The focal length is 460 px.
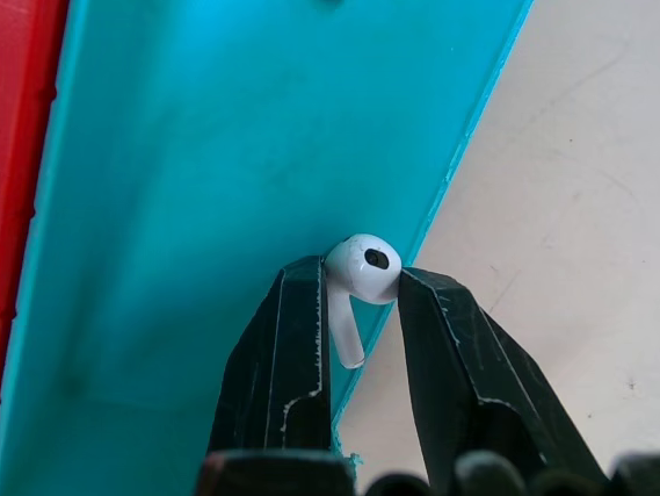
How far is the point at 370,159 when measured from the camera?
104 mm

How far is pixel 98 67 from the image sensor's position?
2.94 inches

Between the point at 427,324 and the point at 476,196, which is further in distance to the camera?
the point at 476,196

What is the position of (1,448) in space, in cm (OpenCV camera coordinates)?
(-5.8, 3.6, 8.0)

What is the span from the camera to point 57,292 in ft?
0.275

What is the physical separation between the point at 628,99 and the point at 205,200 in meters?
0.107

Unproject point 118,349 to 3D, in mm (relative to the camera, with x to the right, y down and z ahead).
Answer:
(-49, 24, 106)

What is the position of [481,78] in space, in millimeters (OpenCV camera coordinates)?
(35, -39, 104)

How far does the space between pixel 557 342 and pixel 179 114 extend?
12.4 cm

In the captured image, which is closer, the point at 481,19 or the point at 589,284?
the point at 481,19

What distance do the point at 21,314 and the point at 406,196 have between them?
3.18 inches

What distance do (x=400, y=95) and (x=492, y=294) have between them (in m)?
0.061

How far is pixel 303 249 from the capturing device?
109 millimetres

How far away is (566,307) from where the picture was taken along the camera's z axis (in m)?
0.135

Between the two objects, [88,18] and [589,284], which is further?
[589,284]

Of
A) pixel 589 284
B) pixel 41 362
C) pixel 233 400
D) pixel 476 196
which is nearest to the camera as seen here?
pixel 233 400

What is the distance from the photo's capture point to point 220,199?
100mm

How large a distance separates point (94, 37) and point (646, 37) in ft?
0.395

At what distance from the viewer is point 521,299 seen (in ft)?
0.426

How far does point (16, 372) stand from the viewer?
0.077 meters

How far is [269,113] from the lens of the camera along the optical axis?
0.096 meters

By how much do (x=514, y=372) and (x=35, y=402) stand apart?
3.46 inches

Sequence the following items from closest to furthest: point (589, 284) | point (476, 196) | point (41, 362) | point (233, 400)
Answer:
1. point (233, 400)
2. point (41, 362)
3. point (476, 196)
4. point (589, 284)
